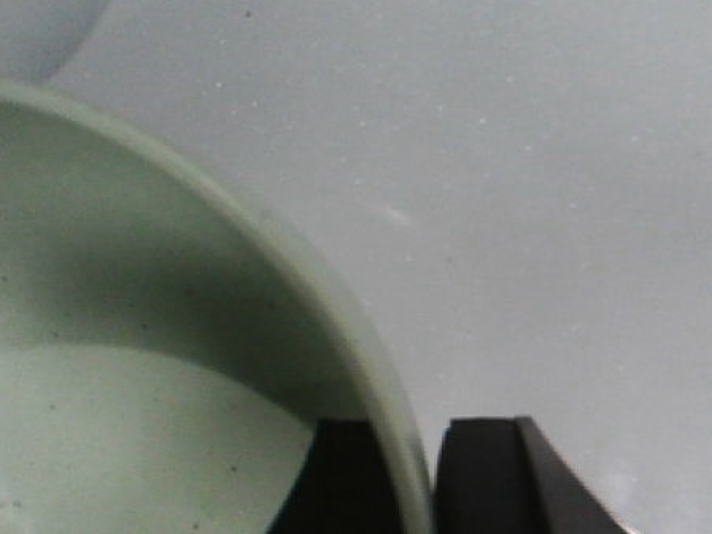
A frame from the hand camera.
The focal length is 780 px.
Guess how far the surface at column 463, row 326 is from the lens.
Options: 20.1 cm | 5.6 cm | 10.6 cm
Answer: 20.1 cm
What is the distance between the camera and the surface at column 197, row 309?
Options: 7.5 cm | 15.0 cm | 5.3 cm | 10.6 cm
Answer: 15.0 cm
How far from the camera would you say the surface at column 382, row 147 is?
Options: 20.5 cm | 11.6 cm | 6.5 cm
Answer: 20.5 cm
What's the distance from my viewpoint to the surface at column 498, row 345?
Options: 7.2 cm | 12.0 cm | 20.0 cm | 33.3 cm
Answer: 20.0 cm
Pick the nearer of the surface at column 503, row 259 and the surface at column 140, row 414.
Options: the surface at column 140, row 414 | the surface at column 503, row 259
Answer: the surface at column 140, row 414
